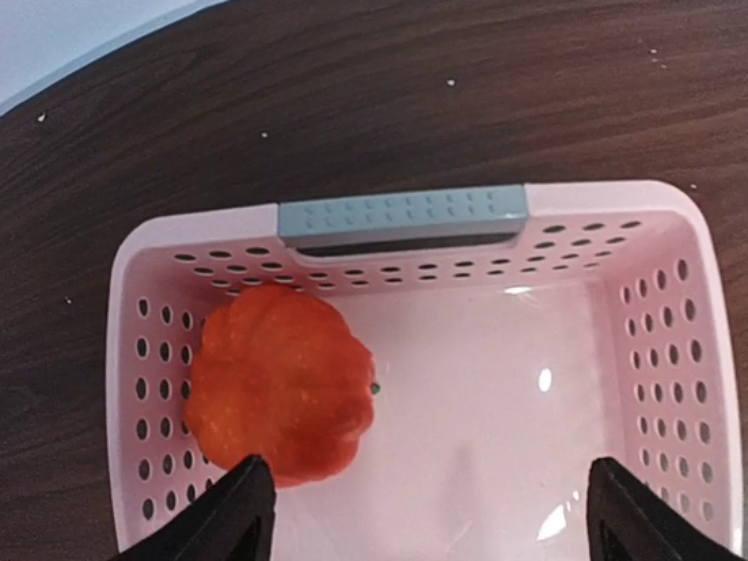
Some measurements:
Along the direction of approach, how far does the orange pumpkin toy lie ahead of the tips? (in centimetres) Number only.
4.8

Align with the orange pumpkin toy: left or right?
left

